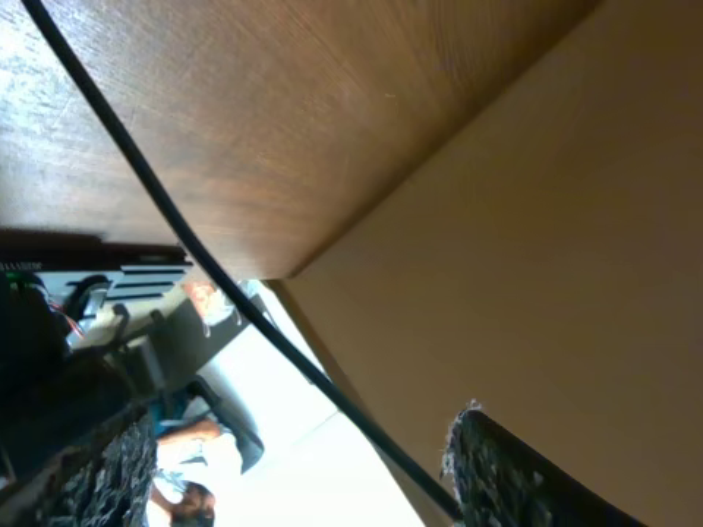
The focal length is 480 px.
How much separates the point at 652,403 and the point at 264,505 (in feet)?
8.511

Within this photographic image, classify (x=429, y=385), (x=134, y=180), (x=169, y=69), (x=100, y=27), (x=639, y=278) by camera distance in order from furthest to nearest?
(x=429, y=385) → (x=639, y=278) → (x=134, y=180) → (x=169, y=69) → (x=100, y=27)

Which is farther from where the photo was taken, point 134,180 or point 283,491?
point 283,491

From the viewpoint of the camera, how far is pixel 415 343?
77.0cm

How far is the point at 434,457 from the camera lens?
29.63 inches

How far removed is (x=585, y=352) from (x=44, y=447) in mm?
662

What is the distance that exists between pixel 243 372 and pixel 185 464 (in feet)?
1.984

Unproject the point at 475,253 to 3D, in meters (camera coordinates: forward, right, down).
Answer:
(0.742, 0.187, -0.015)

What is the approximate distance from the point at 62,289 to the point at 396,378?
544mm

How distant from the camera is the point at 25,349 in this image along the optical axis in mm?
290

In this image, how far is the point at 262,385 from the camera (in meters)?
2.807

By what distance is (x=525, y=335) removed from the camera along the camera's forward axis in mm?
715

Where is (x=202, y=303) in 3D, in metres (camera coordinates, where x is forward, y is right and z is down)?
(2.596, -0.831, 0.224)

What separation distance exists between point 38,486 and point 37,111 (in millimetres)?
263

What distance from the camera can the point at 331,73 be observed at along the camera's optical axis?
40.5cm

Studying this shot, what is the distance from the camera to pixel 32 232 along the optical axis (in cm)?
32.4

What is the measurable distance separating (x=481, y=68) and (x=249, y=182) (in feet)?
1.093

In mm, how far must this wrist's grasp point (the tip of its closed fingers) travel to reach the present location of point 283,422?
2831

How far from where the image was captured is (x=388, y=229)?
2.589 ft

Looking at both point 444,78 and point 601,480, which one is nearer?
point 444,78

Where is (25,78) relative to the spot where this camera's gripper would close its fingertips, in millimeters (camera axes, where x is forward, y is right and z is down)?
(137, -160, -130)

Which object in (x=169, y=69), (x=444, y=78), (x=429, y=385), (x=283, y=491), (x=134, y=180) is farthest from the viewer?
(x=283, y=491)

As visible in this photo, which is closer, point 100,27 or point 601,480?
point 100,27

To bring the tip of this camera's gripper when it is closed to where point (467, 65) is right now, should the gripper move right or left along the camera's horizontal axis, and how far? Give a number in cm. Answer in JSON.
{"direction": "right", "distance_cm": 14.3}

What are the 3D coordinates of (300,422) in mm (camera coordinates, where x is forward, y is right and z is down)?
(2721, -295, 915)

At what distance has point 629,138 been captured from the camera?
67.5 cm

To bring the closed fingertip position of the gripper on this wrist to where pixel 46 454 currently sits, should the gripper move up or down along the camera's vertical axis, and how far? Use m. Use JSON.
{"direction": "down", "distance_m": 0.073}
